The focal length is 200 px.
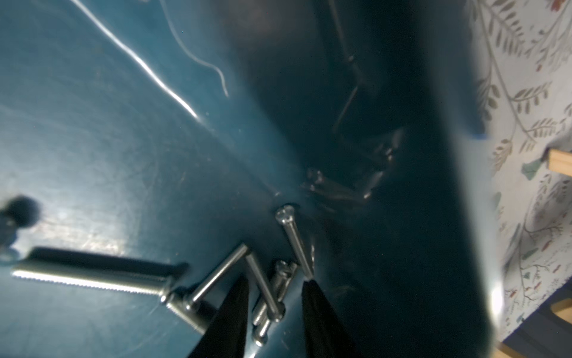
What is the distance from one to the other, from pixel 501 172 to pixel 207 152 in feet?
0.73

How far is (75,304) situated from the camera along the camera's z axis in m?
0.07

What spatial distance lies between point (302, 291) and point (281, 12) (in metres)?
0.11

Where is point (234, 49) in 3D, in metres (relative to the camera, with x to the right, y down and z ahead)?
(-0.014, -0.037, 0.064)

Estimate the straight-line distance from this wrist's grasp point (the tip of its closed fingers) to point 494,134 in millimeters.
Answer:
176

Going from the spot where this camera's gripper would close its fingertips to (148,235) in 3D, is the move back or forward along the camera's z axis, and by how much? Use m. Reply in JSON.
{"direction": "back", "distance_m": 0.022}

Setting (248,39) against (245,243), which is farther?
(245,243)

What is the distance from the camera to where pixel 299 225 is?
0.308 ft

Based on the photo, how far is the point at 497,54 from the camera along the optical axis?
0.11m

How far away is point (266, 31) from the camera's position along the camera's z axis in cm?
6.6

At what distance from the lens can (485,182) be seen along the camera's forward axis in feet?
0.52

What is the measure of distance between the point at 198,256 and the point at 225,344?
0.03 m

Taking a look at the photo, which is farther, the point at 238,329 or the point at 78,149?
the point at 238,329

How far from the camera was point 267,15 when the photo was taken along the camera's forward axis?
0.214 feet

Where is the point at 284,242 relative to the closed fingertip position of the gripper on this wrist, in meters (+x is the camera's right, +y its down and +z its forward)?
(0.003, -0.021, 0.001)

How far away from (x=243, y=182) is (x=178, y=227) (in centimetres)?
2.9

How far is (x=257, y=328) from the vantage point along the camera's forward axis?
0.336 ft

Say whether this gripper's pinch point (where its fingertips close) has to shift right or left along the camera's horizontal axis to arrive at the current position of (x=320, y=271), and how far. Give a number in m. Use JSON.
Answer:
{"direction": "right", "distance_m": 0.022}

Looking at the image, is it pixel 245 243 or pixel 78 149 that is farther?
pixel 245 243

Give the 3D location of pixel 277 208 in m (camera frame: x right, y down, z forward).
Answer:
(0.000, 0.013, 0.088)

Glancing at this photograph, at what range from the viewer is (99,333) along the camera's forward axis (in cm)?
8.0

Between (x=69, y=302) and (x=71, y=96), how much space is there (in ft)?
0.22

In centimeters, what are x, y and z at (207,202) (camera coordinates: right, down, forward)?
(-2.7, 1.0, 7.7)

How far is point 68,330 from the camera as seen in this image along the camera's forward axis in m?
0.08
